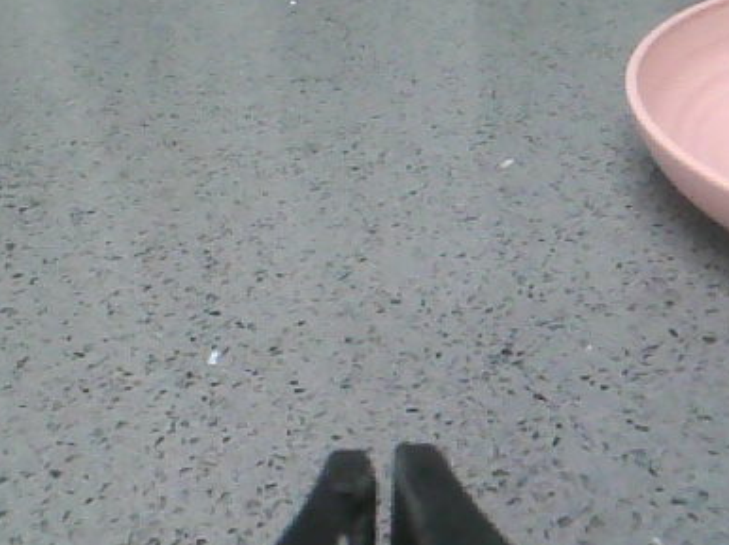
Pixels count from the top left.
Input: Between pixel (471, 330) and pixel (152, 502), which is nearer the lens? Format: JSON
Output: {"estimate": "pixel (152, 502)"}
Input: closer one? pixel (293, 430) / pixel (454, 227)
Format: JSON
Output: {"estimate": "pixel (293, 430)"}
Input: From the camera's point of view, is pixel (682, 115) or pixel (403, 440) farther away? Format: JSON
Output: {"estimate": "pixel (682, 115)"}
Input: Could you estimate how far pixel (301, 298) is from the camera (millimetres)? No need to be exact. Format: JSON
Output: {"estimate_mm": 235}
